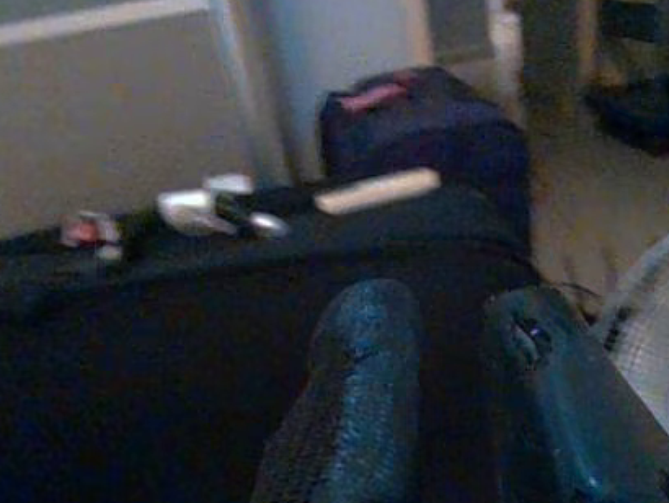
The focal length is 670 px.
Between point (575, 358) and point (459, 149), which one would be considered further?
point (459, 149)

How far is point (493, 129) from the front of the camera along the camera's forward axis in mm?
820

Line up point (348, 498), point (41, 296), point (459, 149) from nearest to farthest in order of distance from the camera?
1. point (348, 498)
2. point (41, 296)
3. point (459, 149)

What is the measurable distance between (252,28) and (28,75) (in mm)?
286

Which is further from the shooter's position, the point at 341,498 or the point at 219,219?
the point at 219,219

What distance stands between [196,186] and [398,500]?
2.935 feet

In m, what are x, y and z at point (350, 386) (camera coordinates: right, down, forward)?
(0.002, 0.014, 0.070)

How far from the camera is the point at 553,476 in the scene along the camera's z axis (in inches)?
2.40

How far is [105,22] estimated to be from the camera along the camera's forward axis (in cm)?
86.0

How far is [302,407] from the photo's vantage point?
2.85 inches

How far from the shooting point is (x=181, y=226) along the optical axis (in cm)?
69.1

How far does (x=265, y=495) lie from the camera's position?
6.4 cm

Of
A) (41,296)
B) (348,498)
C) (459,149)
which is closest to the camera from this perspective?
(348,498)

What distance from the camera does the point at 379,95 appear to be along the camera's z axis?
38.24 inches

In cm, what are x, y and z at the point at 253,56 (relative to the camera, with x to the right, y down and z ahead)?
(-10.2, -25.0, 87.2)

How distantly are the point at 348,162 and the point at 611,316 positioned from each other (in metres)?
0.377

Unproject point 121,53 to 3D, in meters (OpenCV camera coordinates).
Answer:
(-0.266, -0.250, 0.872)

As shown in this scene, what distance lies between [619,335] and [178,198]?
505 mm

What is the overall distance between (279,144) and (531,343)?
85.5 cm

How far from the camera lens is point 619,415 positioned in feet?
0.208

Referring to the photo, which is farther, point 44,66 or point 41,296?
point 44,66

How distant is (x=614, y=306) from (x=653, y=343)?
0.194 ft

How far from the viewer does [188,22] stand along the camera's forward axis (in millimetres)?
861
